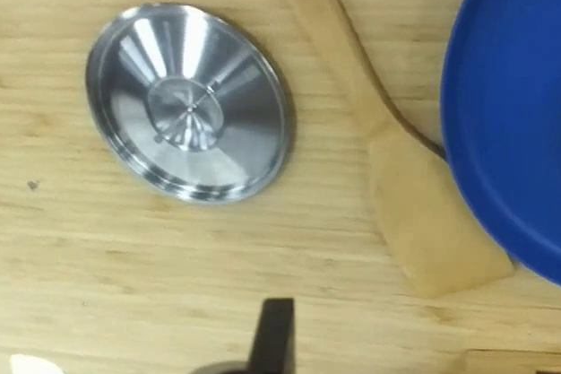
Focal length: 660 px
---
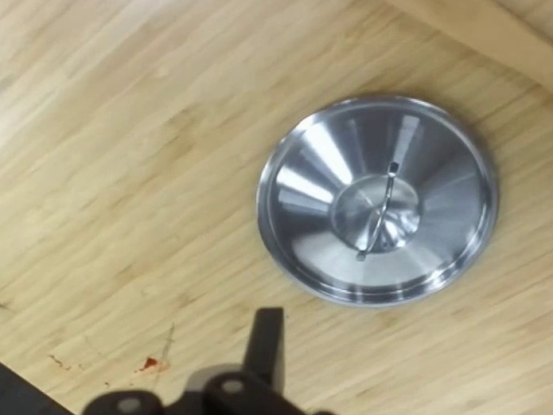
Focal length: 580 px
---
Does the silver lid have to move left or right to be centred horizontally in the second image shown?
Left
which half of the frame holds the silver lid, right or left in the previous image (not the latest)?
Left
